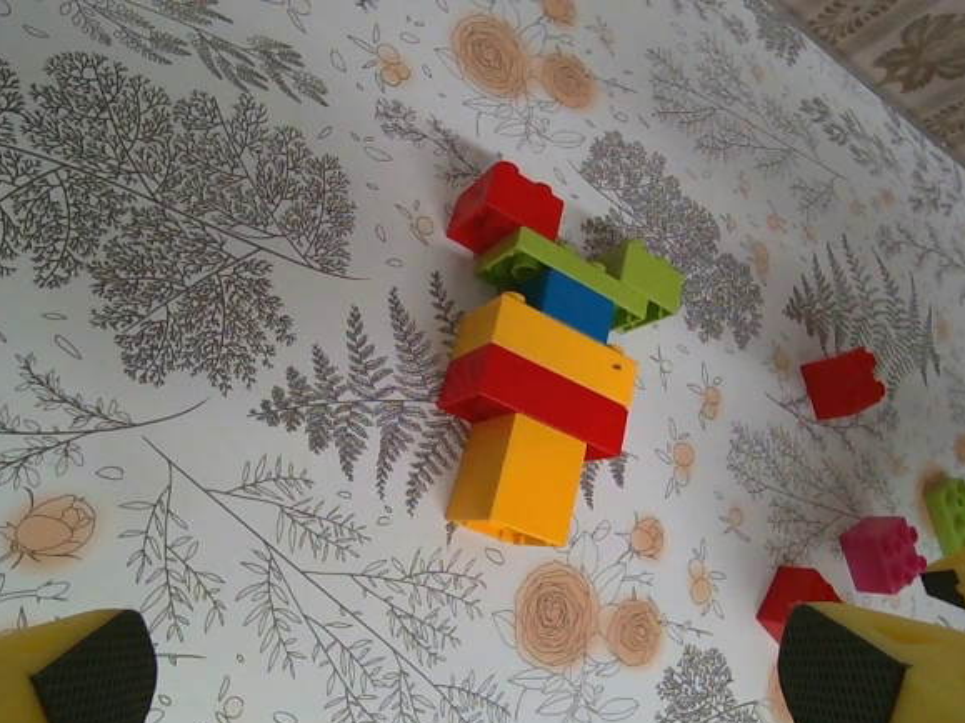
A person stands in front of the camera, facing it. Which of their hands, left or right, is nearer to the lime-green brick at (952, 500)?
left

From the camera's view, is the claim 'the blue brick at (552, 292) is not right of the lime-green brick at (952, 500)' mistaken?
no

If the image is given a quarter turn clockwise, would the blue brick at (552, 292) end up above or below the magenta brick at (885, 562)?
above

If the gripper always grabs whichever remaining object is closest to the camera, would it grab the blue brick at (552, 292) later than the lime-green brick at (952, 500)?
no

